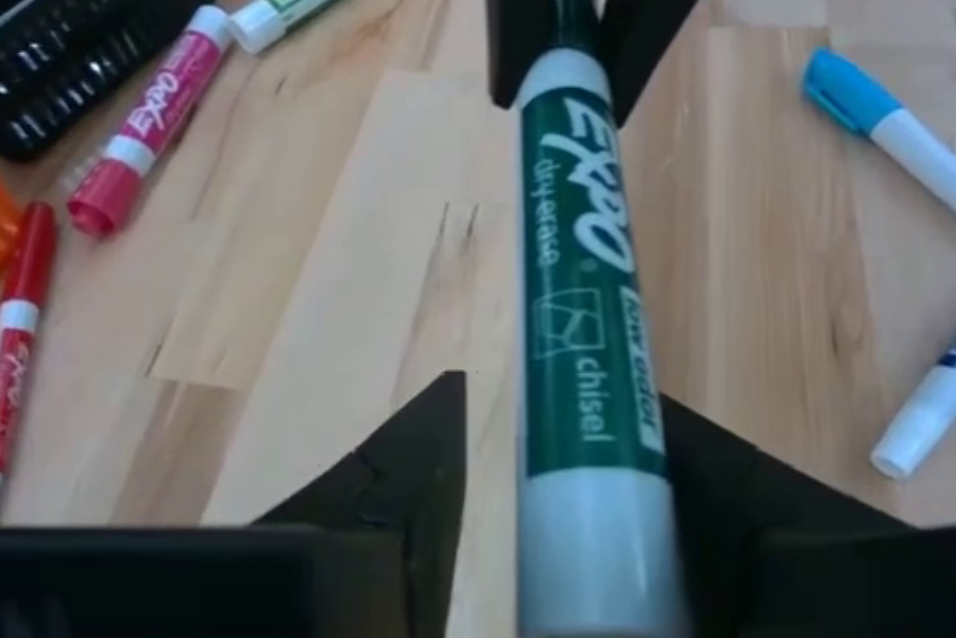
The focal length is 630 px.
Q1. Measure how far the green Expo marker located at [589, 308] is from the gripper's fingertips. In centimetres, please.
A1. Approximately 3.7 centimetres

